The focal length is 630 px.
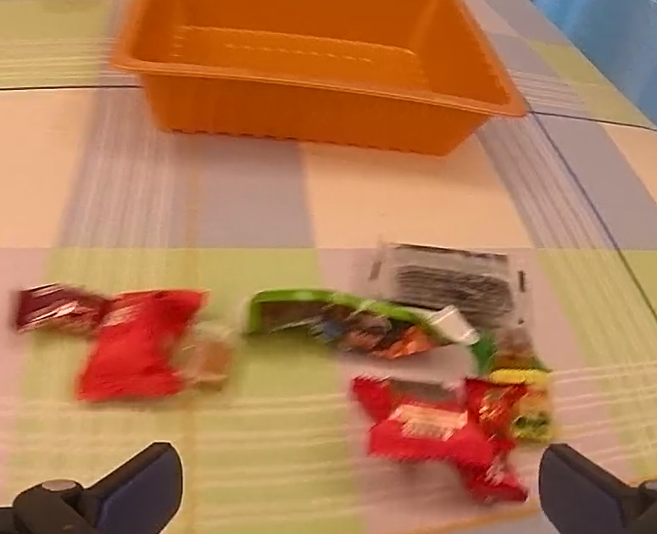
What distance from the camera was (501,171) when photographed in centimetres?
45.7

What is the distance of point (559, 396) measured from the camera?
31.4cm

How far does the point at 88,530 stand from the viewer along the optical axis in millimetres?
80

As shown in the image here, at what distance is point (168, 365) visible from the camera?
0.879 ft

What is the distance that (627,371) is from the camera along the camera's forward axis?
335mm

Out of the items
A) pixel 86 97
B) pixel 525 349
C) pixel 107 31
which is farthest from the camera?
pixel 107 31

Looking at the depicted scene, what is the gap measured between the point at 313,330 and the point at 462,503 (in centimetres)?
10.7

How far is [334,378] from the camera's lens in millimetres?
299

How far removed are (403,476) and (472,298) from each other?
0.11 meters

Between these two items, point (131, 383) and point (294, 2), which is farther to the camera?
point (294, 2)

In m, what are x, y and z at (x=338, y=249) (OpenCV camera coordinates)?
(0.006, -0.010, 0.365)

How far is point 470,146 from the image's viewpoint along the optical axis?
18.68 inches

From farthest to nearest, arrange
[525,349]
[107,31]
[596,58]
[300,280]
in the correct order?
[596,58]
[107,31]
[300,280]
[525,349]

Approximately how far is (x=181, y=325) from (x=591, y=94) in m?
0.50

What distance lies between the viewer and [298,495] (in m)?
0.25

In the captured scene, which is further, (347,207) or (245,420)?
(347,207)

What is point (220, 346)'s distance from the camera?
0.29 metres

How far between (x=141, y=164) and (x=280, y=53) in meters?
0.19

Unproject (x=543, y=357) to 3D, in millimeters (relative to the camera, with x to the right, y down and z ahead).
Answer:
(118, 49, 332)

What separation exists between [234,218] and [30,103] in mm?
192

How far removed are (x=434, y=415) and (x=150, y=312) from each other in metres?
0.13

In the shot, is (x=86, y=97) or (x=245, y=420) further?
(x=86, y=97)

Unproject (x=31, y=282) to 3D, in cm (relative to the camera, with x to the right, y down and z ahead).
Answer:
(-15.5, 0.7, 30.6)
